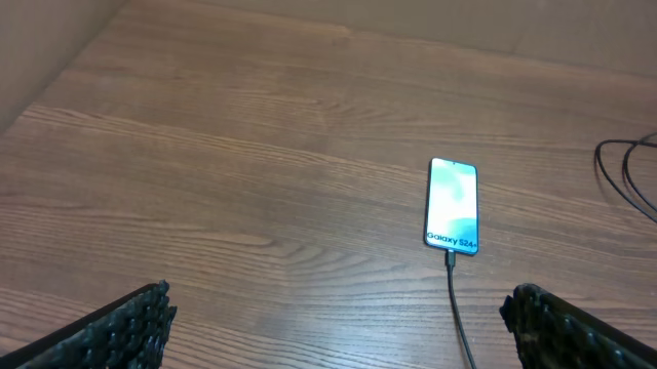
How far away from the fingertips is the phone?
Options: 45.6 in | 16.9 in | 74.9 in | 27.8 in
16.9 in
